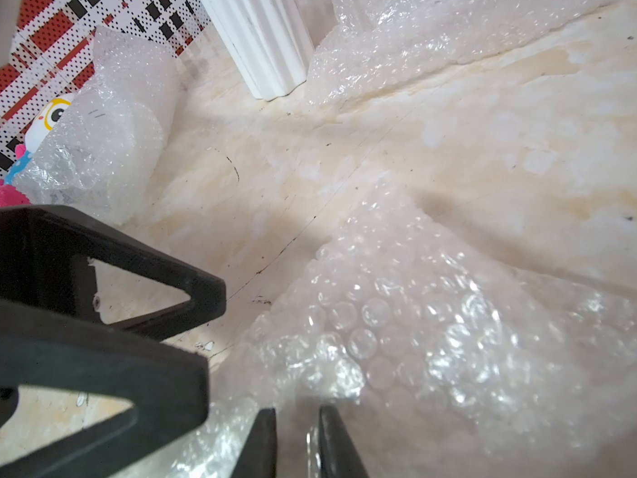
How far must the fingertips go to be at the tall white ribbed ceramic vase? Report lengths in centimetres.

30.6 cm

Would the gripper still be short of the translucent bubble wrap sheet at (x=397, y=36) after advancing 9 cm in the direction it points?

yes

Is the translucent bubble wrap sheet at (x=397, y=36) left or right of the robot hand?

right

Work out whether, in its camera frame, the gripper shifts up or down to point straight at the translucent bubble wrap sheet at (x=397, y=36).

up

